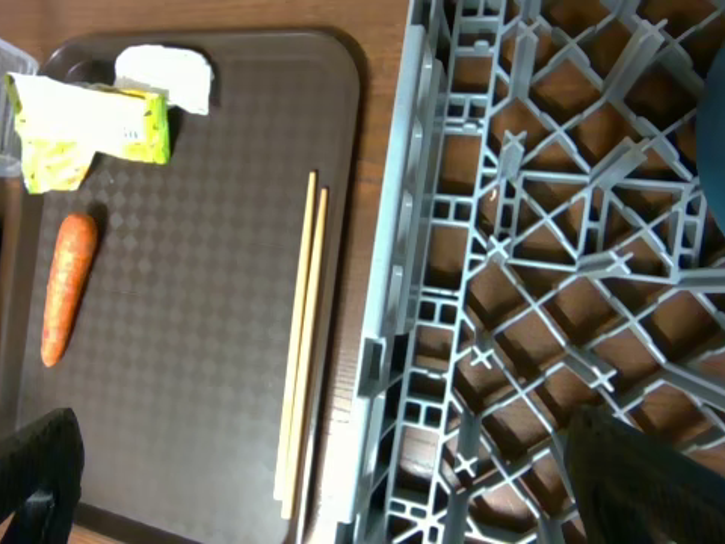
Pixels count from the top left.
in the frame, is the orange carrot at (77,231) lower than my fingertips No.
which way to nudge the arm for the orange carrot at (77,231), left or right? Left.
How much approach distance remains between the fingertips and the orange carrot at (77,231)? 0.298 m.
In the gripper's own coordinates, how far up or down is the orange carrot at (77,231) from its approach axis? 0.065 m down.
